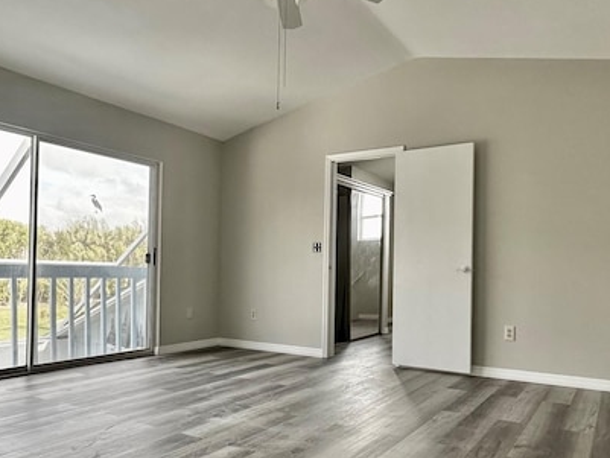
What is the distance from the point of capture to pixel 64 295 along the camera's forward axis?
434 centimetres

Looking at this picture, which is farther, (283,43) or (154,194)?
(154,194)

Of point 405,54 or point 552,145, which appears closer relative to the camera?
point 552,145

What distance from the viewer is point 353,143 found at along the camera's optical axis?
469 cm

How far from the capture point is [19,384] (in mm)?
3662

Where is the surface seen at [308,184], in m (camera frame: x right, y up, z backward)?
(0.05, 0.43, -4.97)

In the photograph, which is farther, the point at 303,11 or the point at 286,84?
the point at 286,84

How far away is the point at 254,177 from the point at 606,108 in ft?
10.9

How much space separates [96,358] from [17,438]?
6.60ft

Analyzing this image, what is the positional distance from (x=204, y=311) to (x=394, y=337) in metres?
2.21

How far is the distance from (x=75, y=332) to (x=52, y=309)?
307mm

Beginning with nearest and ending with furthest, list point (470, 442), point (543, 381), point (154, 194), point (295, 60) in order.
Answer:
point (470, 442)
point (543, 381)
point (295, 60)
point (154, 194)

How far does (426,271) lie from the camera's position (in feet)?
13.3

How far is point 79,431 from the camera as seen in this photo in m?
2.59

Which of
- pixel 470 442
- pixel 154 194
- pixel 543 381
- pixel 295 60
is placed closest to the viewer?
pixel 470 442

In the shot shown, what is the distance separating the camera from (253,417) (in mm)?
2775

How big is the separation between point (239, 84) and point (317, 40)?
887 millimetres

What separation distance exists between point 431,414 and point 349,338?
297cm

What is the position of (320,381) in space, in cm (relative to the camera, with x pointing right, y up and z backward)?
(12, -116, -369)

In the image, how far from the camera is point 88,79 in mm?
4194

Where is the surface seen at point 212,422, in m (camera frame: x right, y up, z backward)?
(-0.50, -1.06, -2.71)

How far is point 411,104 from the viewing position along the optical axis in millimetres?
4373

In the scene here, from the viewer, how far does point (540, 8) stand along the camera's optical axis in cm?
305
